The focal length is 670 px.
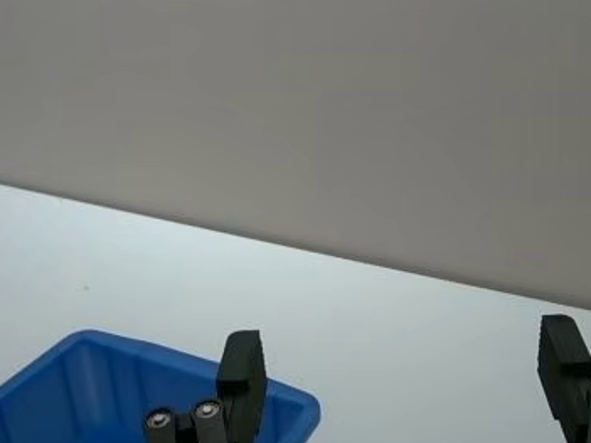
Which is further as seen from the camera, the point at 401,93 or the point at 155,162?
the point at 155,162

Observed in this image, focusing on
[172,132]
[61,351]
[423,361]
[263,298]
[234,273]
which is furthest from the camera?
[172,132]

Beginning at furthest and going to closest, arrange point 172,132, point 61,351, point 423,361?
point 172,132, point 423,361, point 61,351

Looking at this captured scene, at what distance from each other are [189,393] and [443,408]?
179 millimetres

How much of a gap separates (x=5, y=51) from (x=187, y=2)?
10.19 inches

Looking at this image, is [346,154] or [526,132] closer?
[526,132]

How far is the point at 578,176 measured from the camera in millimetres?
527

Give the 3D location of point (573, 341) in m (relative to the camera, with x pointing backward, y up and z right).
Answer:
(-0.153, -0.029, 0.066)

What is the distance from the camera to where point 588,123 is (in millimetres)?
505

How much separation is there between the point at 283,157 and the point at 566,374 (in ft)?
1.730

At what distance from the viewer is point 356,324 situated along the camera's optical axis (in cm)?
56.9

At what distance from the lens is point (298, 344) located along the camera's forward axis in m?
0.549

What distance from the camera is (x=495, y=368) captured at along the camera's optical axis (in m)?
0.507

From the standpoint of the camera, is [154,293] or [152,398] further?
[154,293]

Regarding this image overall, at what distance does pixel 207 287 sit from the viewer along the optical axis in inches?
24.85

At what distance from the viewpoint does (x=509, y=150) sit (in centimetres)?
54.7

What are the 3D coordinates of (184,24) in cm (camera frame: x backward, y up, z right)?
(-64.9, 19.2, -10.7)

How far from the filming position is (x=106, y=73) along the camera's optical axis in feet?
2.361

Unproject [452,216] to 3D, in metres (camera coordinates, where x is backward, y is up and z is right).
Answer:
(-0.600, 0.004, 0.144)

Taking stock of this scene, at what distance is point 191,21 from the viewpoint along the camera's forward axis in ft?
2.116

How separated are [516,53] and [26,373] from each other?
41.3 cm

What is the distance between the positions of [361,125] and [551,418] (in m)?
0.296

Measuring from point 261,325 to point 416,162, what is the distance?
0.197 metres
